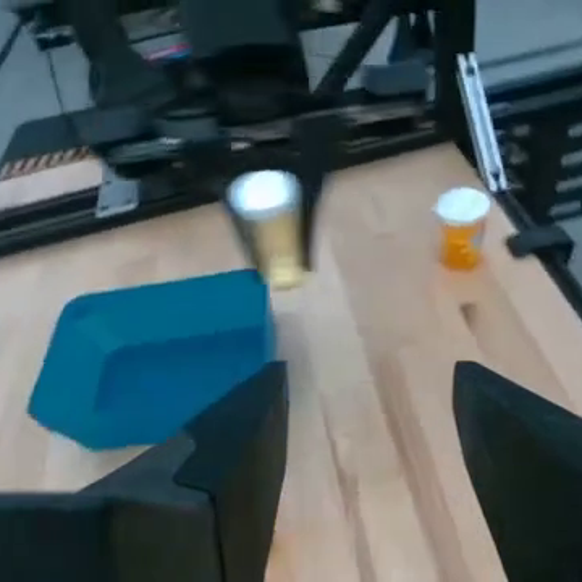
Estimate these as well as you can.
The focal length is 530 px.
From fingertips to the teal bin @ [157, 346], what's the distance? Reply in plain English.
Answer: approx 41.6 cm
